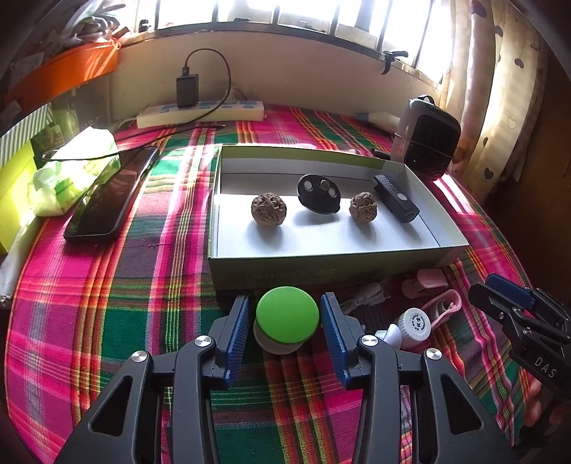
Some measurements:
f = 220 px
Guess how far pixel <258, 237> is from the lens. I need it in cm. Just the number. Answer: 17.7
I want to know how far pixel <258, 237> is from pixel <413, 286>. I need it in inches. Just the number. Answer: 5.4
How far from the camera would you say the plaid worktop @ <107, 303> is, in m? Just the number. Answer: 0.117
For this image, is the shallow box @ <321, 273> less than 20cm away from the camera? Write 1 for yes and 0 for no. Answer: 1
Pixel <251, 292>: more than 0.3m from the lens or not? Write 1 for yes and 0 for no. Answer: 0
